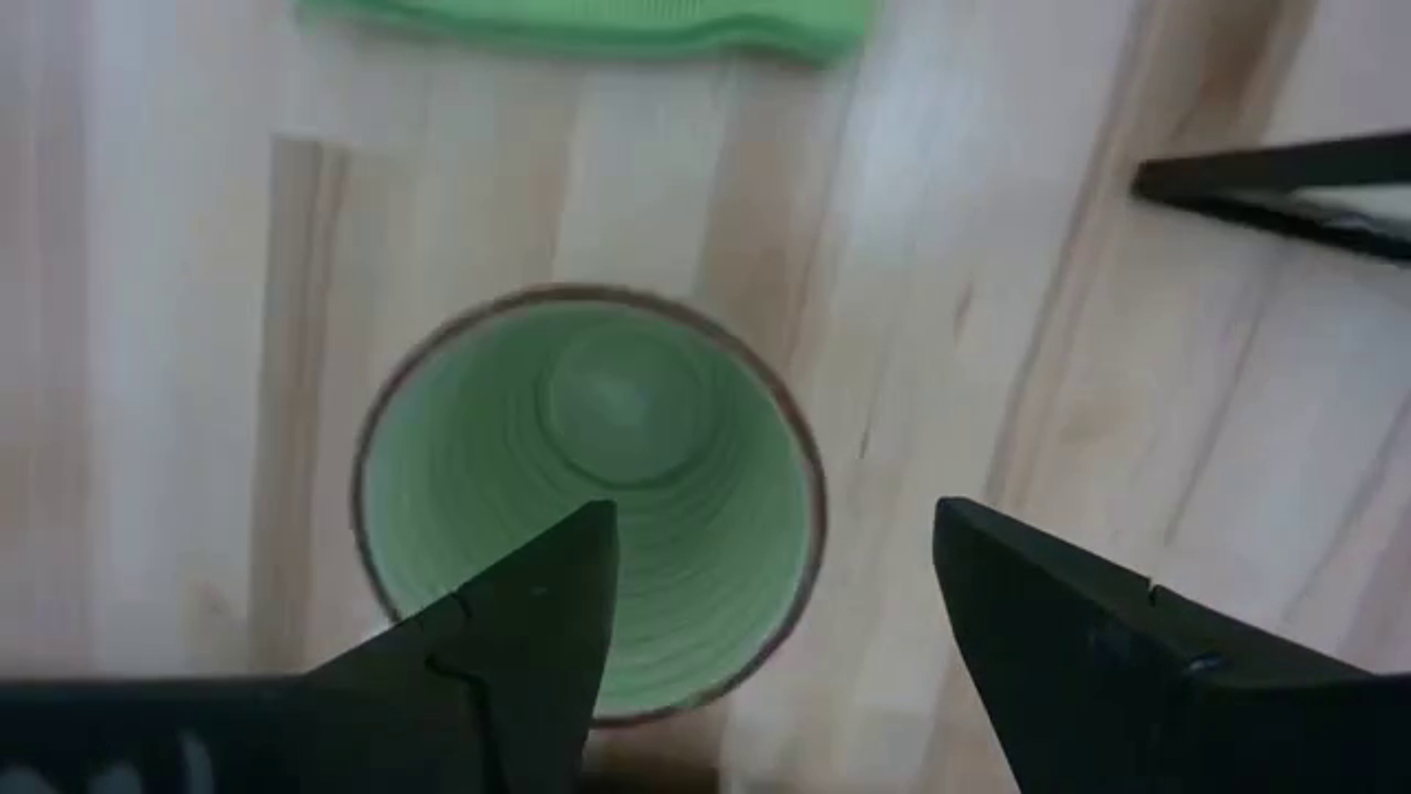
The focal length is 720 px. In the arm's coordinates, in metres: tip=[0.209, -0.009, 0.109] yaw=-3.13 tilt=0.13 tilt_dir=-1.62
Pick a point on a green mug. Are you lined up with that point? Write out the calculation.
Green mug: at (580, 395)
Where the gripper would land: (738, 371)
Gap right in the picture ≈ -0.049 m
Gap up in the picture ≈ -0.008 m
Picture right, in the arm's axes = (cos(yaw), sin(yaw)) = (cos(-3.13), sin(-3.13)) = (-1.000, -0.012)
Picture up, in the arm's axes = (-sin(yaw), cos(yaw)) = (0.012, -1.000)
Move = gap right × picture right + gap up × picture up = -0.049 × (-1.000, -0.012) + (-0.008) × (0.012, -1.000) = (0.049, 0.009) m
Goal = tip + move = (0.209, -0.009) + (0.049, 0.009) = (0.258, 0.000) m
Length of the move = √(0.049² + 0.009²) = 0.050 m
Lined up (within 0.02 m)? 0.050 ≥ 0.02, so no
